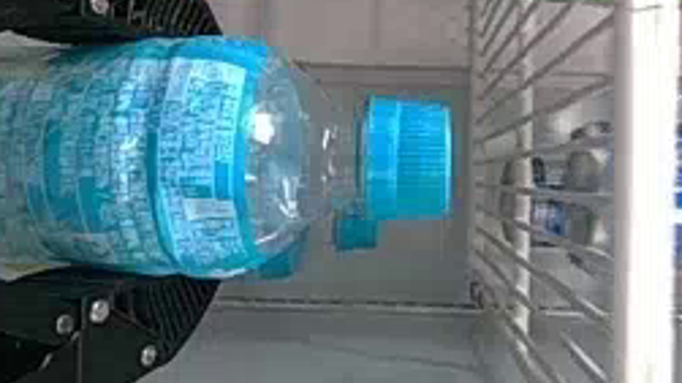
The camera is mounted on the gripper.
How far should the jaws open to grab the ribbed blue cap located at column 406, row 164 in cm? 2.2 centimeters.
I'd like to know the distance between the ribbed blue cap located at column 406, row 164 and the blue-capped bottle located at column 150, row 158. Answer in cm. 6.0 centimeters.
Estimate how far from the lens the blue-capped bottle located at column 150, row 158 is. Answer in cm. 13.2 centimeters.
